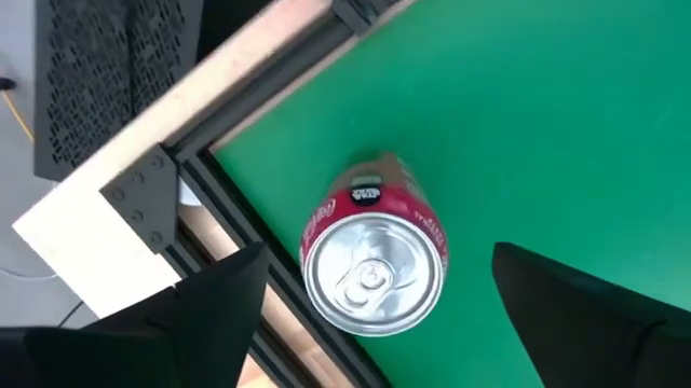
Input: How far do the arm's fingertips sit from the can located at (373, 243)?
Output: roughly 14 millimeters
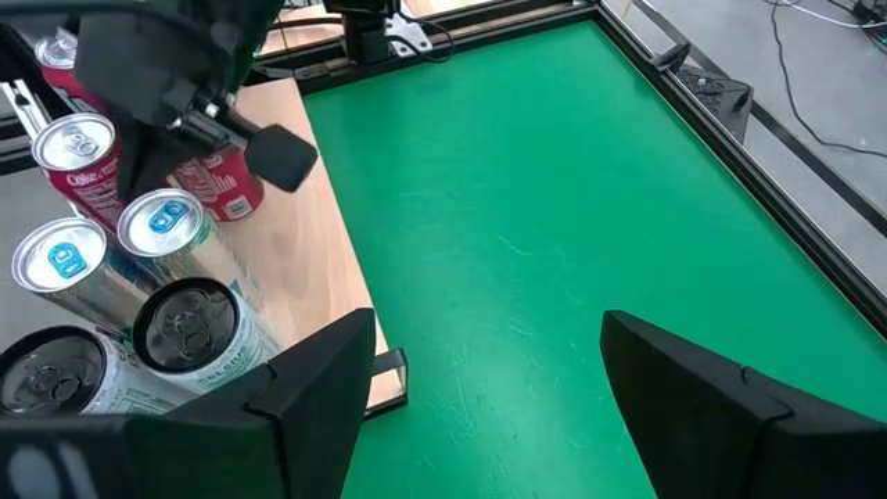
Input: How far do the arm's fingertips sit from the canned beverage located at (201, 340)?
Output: roughly 194 millimeters
